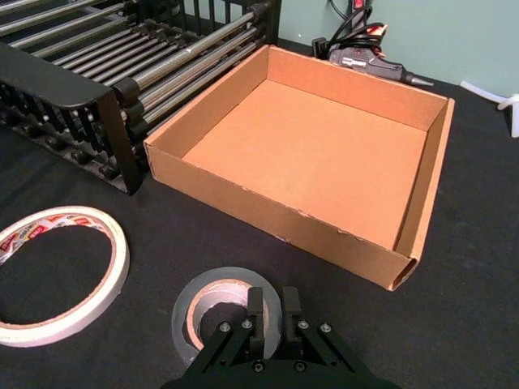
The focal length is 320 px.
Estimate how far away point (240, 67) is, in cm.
31.3
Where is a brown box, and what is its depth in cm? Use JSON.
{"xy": [422, 194], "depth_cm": 23.1}
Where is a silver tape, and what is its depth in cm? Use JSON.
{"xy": [221, 301], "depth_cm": 19.3}
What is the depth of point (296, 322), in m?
0.158
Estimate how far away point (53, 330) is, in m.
0.173
